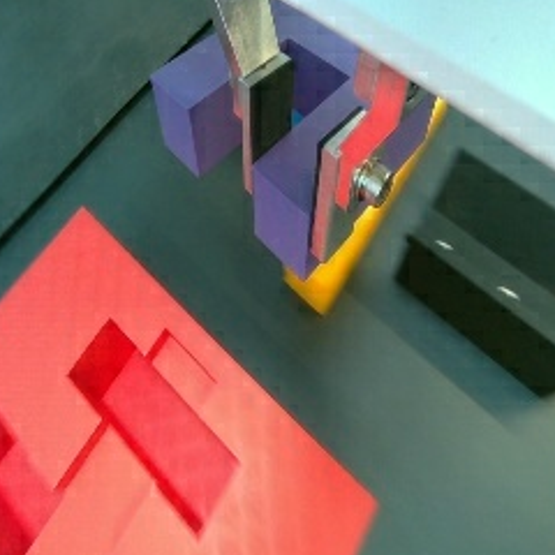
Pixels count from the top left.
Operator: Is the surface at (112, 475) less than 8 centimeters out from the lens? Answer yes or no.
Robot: no
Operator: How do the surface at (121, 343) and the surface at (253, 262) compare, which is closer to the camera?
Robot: the surface at (121, 343)
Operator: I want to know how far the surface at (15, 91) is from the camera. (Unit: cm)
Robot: 29 centimeters
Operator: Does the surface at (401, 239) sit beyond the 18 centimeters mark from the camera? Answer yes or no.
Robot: yes
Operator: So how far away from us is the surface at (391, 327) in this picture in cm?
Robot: 27 centimeters
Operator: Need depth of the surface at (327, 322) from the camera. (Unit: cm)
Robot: 27 centimeters
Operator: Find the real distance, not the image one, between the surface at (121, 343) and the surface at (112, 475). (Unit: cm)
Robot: 7 centimeters
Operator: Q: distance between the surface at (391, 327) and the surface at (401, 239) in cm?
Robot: 6 centimeters
